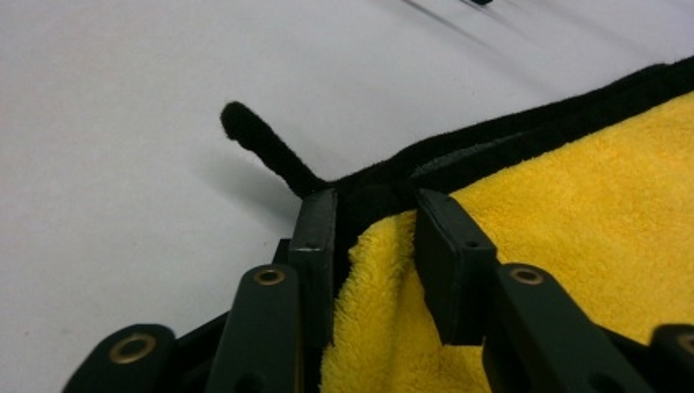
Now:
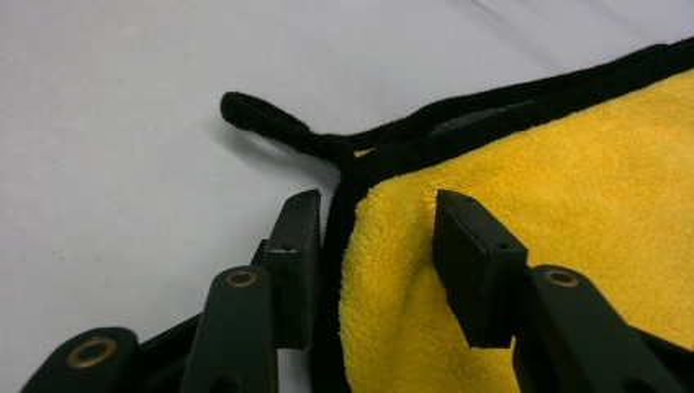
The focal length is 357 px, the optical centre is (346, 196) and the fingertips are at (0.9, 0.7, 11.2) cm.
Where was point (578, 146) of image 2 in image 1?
[575, 179]
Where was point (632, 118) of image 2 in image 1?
[633, 145]
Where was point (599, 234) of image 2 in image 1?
[602, 277]
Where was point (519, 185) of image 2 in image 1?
[511, 224]
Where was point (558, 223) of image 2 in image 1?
[556, 265]
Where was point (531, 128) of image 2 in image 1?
[521, 162]
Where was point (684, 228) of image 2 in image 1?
out of view
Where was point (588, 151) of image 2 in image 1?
[586, 184]
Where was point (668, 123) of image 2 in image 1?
[673, 149]
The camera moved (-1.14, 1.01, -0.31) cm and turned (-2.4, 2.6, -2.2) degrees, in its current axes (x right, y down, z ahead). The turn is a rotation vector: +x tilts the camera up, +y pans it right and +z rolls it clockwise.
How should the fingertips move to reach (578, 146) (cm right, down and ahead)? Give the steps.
Match in image 1: (575, 179)
Lens distortion: small
Without the rotation = (575, 179) rotated by (2.4, -2.6, 2.2) degrees = (554, 173)
Shift in y = 173 - 146 = 27 px
Pixels from centre = 173 - 196 = -23 px
Depth = (focal length * move down - pixels from centre * move ahead) / shift = (357 * 1.01 - (-23) * (-0.31)) / 27 = (360.57 - 7.13) / 27 = 353.44 / 27 = 13.1 cm
Right of the camera = (x - centre x) * depth / focal length = (578 - 346) * 13.1 / 357 = 8.5 cm
Down from the camera = (y - centre y) * depth / focal length = (146 - 196) * 13.1 / 357 = -1.8 cm
From the fingertips = (right, down, depth) - fingertips = (8.5, -1.8, 13.1) - (0.9, 0.7, 11.2) = (7.6, -2.5, 1.9) cm
Between the fingers? no
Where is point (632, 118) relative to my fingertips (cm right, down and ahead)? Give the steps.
Match in image 1: (633, 145)
Lens distortion: small
Without the rotation = (633, 145) rotated by (2.4, -2.6, 2.2) degrees = (611, 142)
Shift in y = 142 - 118 = 24 px
Pixels from centre = 142 - 196 = -54 px
Depth = (focal length * move down - pixels from centre * move ahead) / shift = (357 * 1.01 - (-54) * (-0.31)) / 24 = (360.57 - 16.74) / 24 = 343.83 / 24 = 14.3 cm
Right of the camera = (x - centre x) * depth / focal length = (632 - 346) * 14.3 / 357 = 11.5 cm
Down from the camera = (y - centre y) * depth / focal length = (118 - 196) * 14.3 / 357 = -3.1 cm
From the fingertips = (right, down, depth) - fingertips = (11.5, -3.1, 14.3) - (0.9, 0.7, 11.2) = (10.6, -3.8, 3.1) cm
Between the fingers? no
